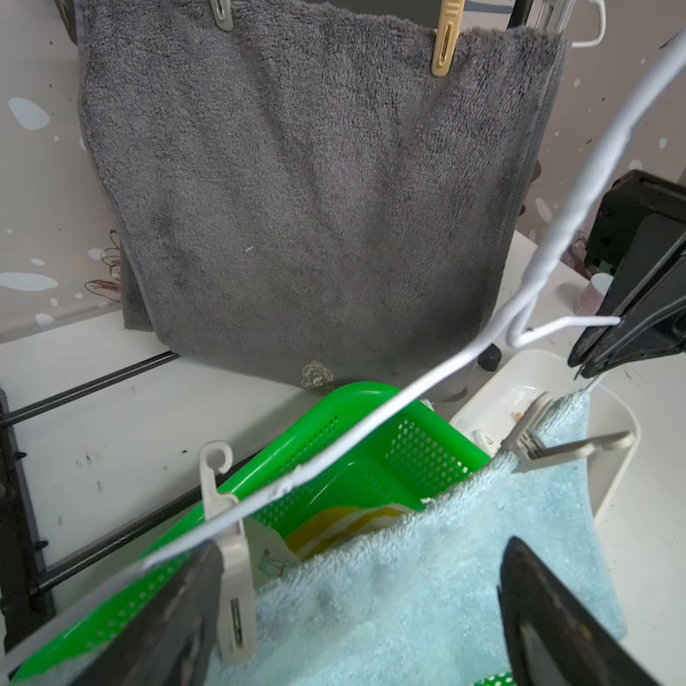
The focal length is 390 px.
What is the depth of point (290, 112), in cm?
31.0
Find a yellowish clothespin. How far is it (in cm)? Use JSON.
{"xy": [447, 34], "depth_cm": 26.4}
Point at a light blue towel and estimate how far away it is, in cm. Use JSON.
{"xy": [417, 615], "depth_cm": 21.6}
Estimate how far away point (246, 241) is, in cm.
39.1
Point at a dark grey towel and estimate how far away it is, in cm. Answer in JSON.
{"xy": [318, 179], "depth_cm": 34.3}
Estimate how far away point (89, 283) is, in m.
0.572
